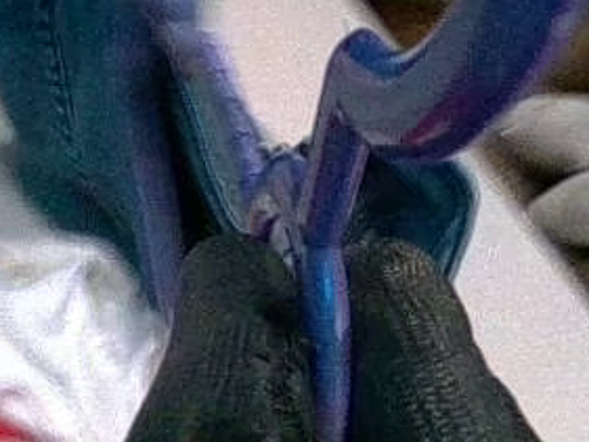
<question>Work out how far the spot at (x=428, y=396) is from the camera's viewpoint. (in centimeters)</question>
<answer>approximately 6.6 centimeters</answer>
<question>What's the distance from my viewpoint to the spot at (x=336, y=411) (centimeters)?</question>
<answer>approximately 6.9 centimeters</answer>
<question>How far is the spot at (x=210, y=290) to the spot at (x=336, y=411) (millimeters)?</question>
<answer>approximately 16 millimeters</answer>
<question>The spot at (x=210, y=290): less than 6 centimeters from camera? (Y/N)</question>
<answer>N</answer>
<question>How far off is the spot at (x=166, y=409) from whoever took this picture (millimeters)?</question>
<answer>approximately 65 millimeters</answer>
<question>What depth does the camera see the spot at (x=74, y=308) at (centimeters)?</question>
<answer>approximately 31.5 centimeters</answer>
